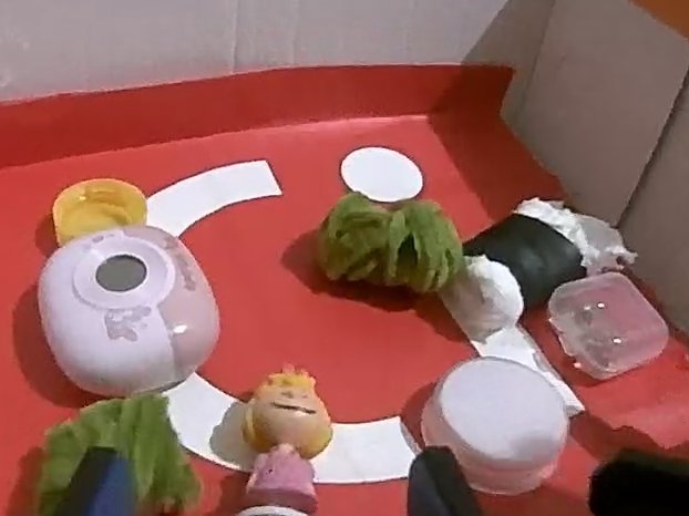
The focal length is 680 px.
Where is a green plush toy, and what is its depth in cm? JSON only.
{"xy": [373, 244], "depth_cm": 20.1}
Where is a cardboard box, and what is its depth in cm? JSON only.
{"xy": [656, 93], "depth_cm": 22.0}
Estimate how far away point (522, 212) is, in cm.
22.7
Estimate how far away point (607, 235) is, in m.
0.215
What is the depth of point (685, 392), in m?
0.190
